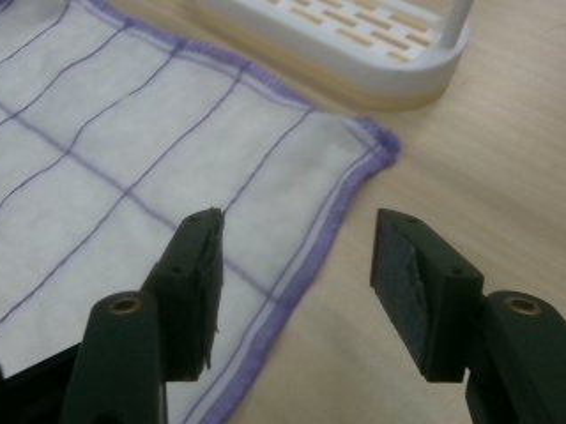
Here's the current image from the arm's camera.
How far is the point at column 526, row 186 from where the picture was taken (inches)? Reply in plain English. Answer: Along the camera's viewing axis, the point at column 526, row 186 is 6.7 inches out.
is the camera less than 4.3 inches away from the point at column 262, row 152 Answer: No.
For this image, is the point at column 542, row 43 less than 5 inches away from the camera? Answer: No.
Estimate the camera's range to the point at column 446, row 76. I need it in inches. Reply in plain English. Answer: From where the picture was taken, the point at column 446, row 76 is about 7.2 inches away.
